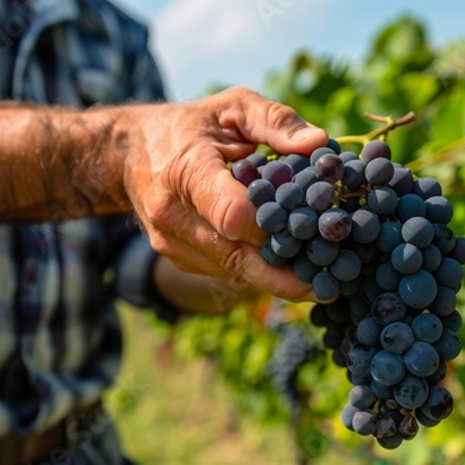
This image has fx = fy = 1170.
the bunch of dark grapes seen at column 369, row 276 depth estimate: 64.0 cm
